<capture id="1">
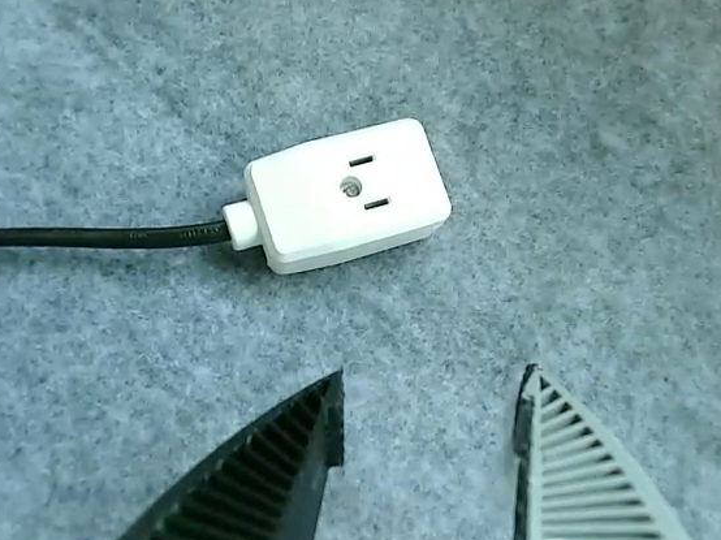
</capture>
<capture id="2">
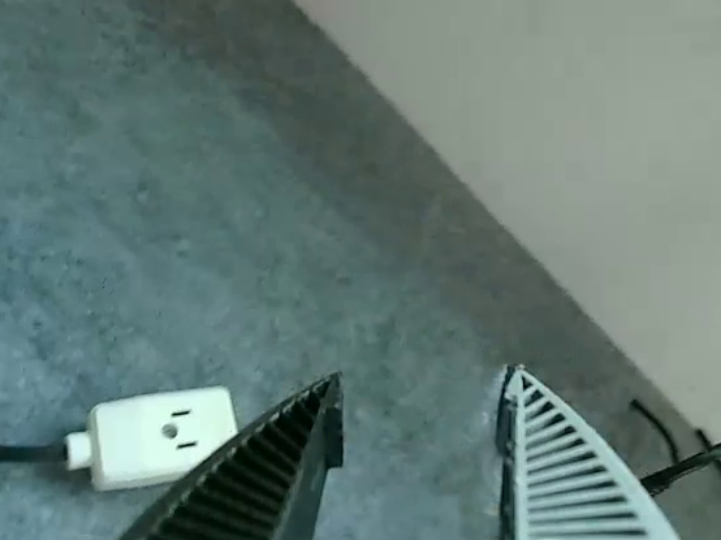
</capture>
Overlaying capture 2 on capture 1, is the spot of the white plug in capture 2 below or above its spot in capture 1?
below

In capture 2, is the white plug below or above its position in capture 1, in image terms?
below

